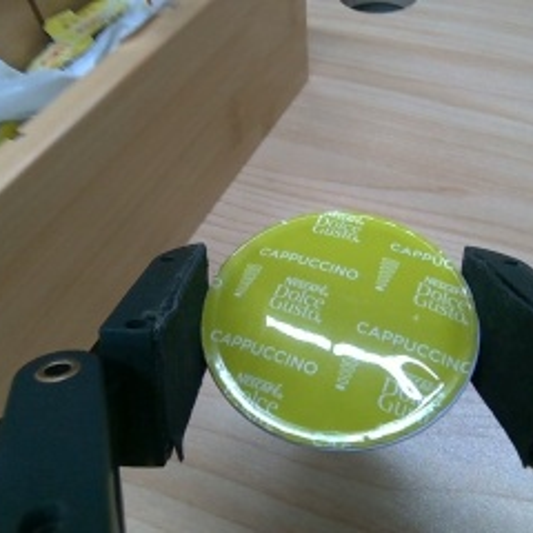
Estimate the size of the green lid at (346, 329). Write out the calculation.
Physical span ≈ 4.9 cm
Opposite edges: (203, 329), (478, 329)
Span in the image = 478 - 203 = 275 px
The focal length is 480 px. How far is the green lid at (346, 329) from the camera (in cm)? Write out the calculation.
Depth = focal length × physical span / span in the image = 480 × 4.9 / 275 = 8.6 cm
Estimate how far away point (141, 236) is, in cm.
16.5
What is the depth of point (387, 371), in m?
0.078
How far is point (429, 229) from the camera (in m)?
0.189
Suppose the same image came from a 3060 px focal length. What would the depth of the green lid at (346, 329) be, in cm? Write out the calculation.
Depth = focal length × physical span / span in the image = 3060 × 4.9 / 275 = 54.5 cm
